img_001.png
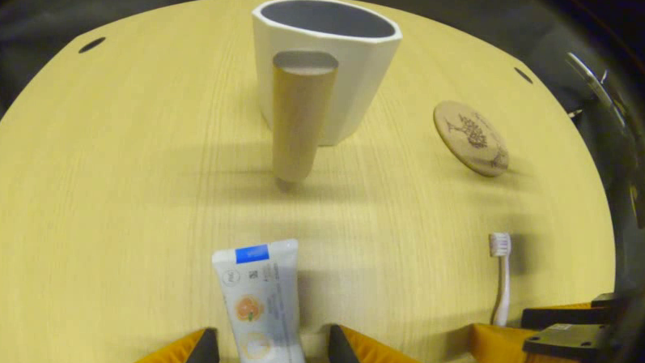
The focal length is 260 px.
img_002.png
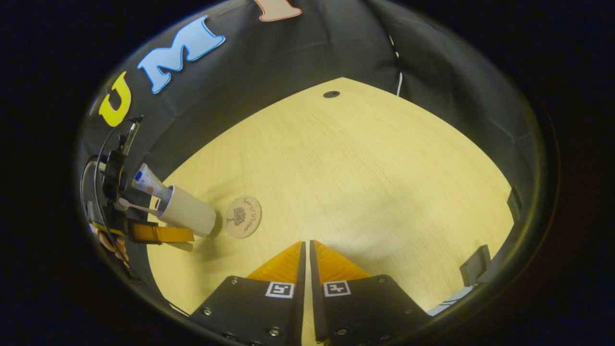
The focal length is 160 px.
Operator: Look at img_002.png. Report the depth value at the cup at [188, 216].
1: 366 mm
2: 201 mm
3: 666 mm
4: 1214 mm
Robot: 2
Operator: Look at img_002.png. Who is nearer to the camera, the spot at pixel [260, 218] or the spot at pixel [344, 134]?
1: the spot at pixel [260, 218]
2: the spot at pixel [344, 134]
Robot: 1
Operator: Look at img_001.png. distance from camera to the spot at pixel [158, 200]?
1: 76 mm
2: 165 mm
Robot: 2
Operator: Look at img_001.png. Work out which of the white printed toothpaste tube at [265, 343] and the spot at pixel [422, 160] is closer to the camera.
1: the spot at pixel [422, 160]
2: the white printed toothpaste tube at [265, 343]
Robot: 2
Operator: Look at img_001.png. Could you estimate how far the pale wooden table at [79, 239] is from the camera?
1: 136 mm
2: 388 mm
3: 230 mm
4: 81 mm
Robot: 1
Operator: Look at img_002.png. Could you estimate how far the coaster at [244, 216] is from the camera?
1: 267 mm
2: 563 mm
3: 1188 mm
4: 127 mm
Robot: 1
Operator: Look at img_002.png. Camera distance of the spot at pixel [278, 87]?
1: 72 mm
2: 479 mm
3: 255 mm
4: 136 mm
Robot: 2
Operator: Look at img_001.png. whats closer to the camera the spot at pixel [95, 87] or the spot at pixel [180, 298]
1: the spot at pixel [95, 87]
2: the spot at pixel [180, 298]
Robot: 2
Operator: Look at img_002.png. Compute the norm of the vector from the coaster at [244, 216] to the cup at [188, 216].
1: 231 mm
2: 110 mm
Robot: 2
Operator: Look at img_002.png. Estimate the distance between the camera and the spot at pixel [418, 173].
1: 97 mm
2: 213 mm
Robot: 2
